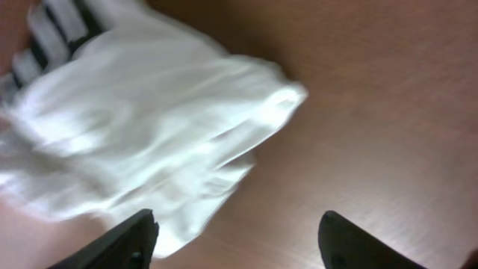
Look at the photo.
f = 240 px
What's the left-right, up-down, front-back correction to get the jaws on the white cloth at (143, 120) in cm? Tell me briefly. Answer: Approximately 7.2 centimetres left, 0.3 centimetres up and 10.0 centimetres forward.
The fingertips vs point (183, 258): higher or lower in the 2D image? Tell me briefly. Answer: In the 2D image, the fingertips appear higher than point (183, 258).
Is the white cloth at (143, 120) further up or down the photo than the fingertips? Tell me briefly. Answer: The white cloth at (143, 120) is further up in the photo.
